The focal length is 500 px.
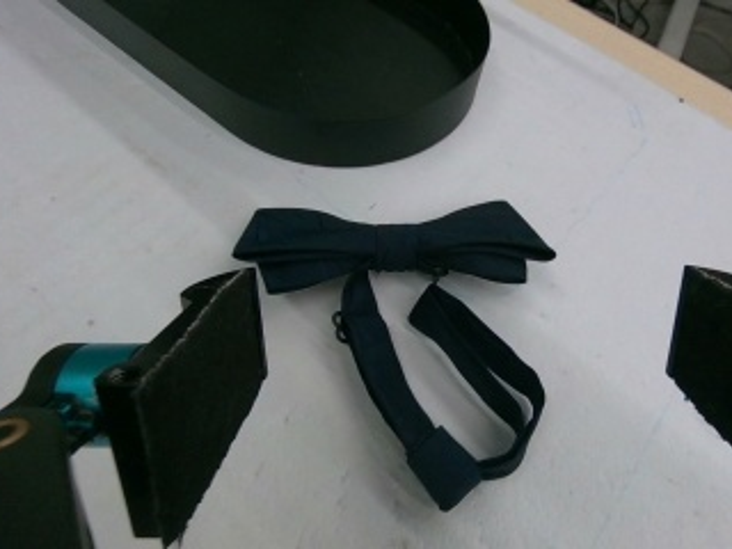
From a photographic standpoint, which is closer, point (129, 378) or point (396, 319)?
point (129, 378)

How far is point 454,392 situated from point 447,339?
0.02 m

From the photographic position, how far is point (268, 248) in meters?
0.18

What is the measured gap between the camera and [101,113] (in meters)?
0.25

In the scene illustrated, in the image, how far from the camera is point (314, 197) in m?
0.23

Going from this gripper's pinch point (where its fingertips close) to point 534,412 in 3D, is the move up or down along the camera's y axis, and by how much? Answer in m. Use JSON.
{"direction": "down", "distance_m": 0.042}

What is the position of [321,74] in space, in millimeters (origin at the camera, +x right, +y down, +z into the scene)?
(-23, -108, 271)

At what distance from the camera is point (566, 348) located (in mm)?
194

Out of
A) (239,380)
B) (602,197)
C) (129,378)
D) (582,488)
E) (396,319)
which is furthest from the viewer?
(602,197)

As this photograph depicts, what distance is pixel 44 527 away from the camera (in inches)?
1.84

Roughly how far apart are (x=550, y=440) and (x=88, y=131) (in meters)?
0.24

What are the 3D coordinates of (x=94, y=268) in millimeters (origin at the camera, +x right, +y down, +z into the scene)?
(-106, -2, 206)

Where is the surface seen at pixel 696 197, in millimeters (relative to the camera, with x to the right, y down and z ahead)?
(169, -39, 238)

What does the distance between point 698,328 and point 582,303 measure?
4.85 inches

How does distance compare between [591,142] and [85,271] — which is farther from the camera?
[591,142]

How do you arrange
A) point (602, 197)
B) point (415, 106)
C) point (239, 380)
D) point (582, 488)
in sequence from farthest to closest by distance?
point (415, 106) → point (602, 197) → point (582, 488) → point (239, 380)

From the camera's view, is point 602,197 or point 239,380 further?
point 602,197

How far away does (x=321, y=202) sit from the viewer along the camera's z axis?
8.94 inches

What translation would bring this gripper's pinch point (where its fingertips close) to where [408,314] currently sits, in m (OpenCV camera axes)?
(-0.002, 0.010, 0.088)

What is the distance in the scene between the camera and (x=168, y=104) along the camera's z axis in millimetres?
255

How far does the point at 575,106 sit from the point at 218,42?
0.660ft

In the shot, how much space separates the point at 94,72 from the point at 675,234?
11.81 inches

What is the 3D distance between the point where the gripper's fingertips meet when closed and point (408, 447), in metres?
0.07

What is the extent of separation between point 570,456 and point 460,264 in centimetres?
8.1

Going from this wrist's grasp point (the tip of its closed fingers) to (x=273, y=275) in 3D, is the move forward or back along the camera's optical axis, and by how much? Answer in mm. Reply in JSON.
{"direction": "forward", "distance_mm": 70}

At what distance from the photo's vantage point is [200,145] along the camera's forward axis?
0.24 m

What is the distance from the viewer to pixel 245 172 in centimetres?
23.4
